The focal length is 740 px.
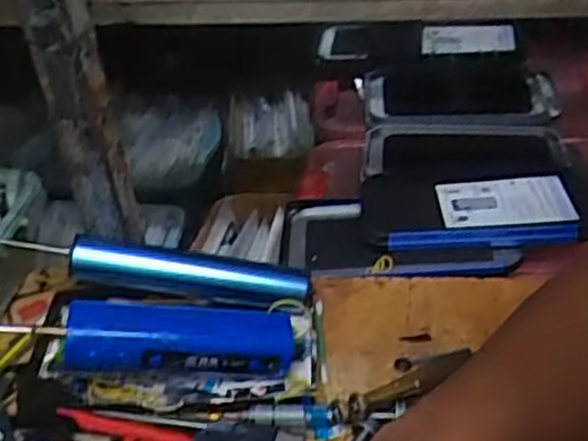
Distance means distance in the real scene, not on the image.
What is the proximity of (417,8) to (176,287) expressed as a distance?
227mm

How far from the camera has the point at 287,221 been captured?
1.974ft

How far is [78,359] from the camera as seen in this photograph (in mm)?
420

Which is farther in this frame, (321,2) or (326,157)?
(326,157)

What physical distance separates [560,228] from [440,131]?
0.173 m

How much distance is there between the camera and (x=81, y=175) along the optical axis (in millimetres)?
459

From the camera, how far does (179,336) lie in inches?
16.83

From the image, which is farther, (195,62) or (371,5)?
(195,62)

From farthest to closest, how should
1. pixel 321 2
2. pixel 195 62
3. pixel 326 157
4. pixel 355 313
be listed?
pixel 195 62, pixel 326 157, pixel 355 313, pixel 321 2

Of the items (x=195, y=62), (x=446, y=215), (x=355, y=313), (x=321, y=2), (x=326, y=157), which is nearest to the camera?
(x=321, y=2)

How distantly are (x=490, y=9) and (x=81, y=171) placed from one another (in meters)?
0.257

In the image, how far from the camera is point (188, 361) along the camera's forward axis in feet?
1.414

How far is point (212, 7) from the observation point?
0.406m

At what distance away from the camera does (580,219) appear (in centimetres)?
53.3

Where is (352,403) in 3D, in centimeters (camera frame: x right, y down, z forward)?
(3.2, 10.1, 41.0)

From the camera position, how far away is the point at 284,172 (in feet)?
2.461

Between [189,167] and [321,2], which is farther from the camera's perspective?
[189,167]

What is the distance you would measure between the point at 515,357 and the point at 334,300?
0.510 ft

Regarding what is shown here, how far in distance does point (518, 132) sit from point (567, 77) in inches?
4.84

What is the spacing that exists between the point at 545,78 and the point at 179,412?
1.622ft

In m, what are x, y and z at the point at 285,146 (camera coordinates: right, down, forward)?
(-0.009, -0.077, 0.770)

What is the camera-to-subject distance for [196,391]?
0.451 m

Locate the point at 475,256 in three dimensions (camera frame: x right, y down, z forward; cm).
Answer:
(13.1, 2.6, 53.2)
